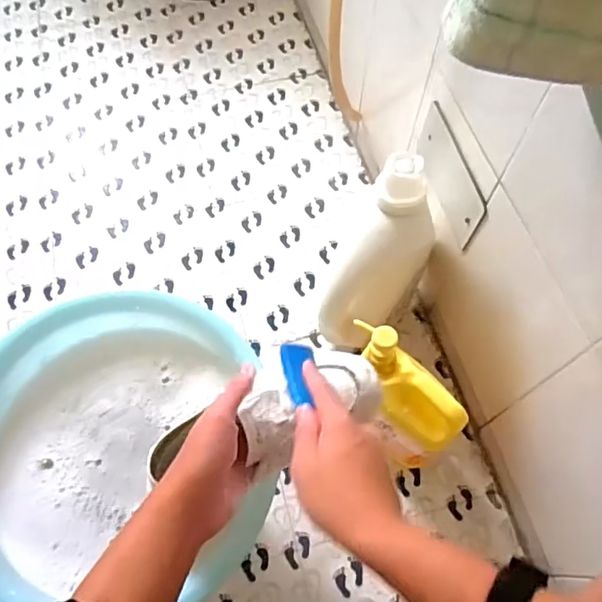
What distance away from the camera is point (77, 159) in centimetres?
105.1

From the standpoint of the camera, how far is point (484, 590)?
30.2 centimetres

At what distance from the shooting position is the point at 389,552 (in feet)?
1.12

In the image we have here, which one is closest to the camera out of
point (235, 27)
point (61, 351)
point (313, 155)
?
point (61, 351)

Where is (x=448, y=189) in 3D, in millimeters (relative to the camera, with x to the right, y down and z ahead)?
(196, -148, 705)

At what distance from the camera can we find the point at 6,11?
1.24 metres

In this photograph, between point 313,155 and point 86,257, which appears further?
point 313,155

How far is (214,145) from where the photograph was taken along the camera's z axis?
106.8cm

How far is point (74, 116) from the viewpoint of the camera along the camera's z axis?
1099mm

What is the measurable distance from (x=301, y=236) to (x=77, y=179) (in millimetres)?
460

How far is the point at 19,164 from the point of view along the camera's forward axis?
105.3 cm

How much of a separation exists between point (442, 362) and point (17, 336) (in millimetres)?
628

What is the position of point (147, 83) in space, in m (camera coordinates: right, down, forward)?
(-0.333, -0.471, 1.137)

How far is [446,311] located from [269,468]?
0.44m

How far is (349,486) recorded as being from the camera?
0.38 m

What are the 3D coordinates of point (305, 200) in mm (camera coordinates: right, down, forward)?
(9, -193, 1007)

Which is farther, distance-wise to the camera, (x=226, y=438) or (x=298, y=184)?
(x=298, y=184)

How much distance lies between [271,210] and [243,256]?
0.365 ft

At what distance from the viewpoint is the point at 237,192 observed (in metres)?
1.02

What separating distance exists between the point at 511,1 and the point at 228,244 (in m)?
0.71

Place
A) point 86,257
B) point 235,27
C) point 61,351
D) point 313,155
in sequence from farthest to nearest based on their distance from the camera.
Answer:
point 235,27
point 313,155
point 86,257
point 61,351

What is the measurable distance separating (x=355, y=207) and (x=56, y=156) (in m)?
0.61
